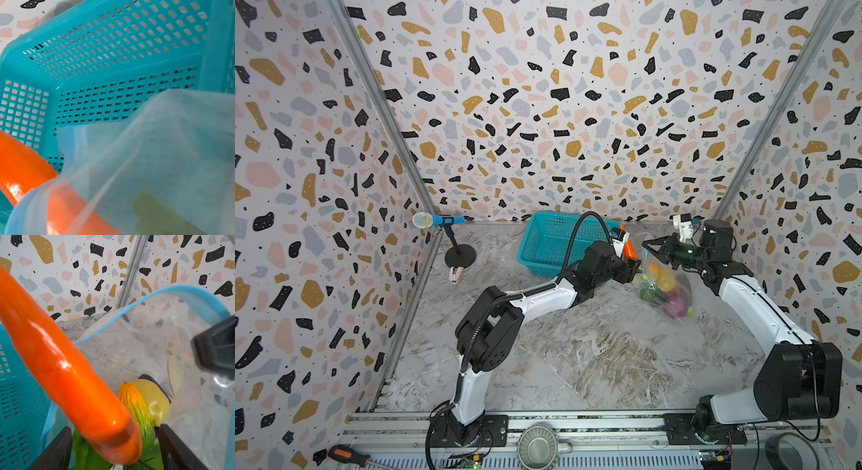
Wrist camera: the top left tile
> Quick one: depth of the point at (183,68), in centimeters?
approximately 39.8 centimetres
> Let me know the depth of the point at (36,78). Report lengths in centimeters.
approximately 51.8 centimetres
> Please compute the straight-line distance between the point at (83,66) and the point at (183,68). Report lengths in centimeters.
approximately 13.5 centimetres
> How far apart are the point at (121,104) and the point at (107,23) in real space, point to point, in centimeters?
approximately 10.1 centimetres
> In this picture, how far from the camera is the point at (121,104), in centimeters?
approximately 43.9 centimetres
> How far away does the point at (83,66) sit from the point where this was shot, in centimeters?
approximately 46.9 centimetres
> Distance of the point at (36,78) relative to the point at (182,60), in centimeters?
approximately 22.4 centimetres
